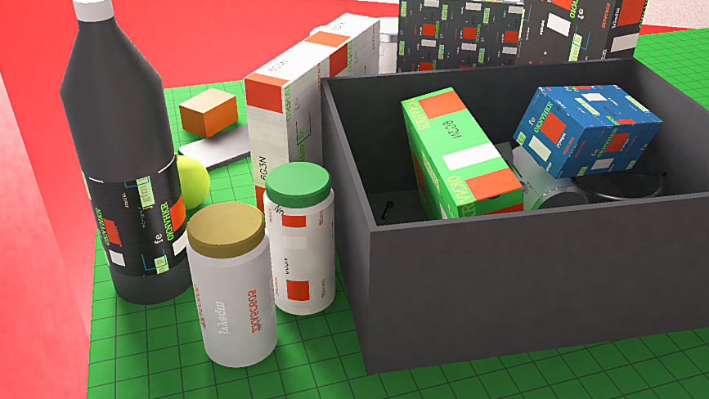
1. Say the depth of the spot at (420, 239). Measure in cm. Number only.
51.4
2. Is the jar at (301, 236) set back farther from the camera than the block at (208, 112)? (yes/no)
No.
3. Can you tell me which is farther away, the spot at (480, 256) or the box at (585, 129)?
box at (585, 129)
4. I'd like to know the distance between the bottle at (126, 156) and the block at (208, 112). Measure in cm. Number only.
39.4
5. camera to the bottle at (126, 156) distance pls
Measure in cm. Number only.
57.2
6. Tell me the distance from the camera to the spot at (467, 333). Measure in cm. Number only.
58.9
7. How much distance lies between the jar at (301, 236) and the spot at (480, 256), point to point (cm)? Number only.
16.8
